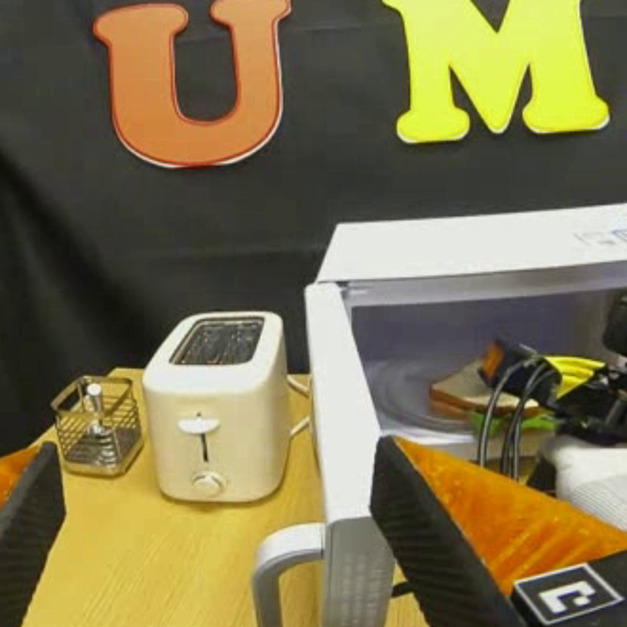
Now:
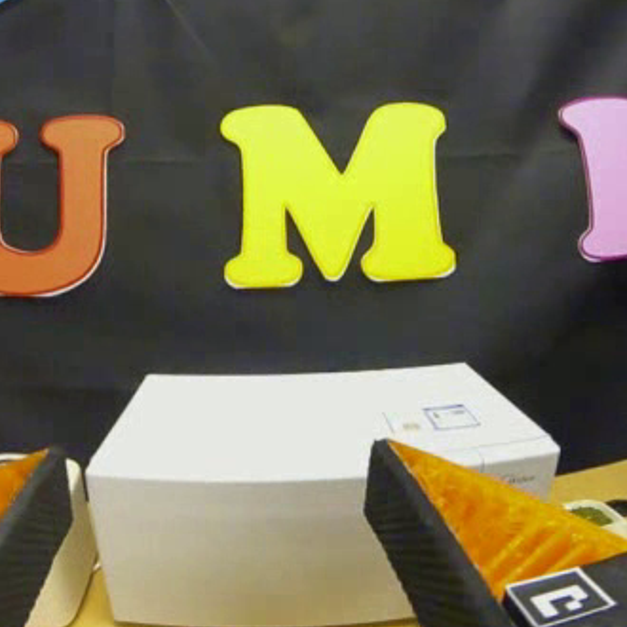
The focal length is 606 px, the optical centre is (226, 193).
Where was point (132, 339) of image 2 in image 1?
[314, 195]
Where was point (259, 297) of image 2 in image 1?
[431, 150]
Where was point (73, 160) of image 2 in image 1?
[244, 33]
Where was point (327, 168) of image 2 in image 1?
[483, 28]
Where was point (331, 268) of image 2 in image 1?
[496, 121]
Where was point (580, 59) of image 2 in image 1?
out of view
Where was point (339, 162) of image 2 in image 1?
[493, 23]
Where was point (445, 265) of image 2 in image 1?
[599, 117]
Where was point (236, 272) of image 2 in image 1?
[408, 128]
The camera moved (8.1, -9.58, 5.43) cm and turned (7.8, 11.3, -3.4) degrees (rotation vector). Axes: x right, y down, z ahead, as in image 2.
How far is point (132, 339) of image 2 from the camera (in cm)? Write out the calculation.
In image 1: (314, 195)
Lens distortion: too large to triangulate
Estimated depth ~ 81.4 cm
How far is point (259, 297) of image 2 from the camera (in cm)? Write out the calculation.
In image 1: (431, 150)
Lens distortion: too large to triangulate
Estimated depth ~ 83.4 cm
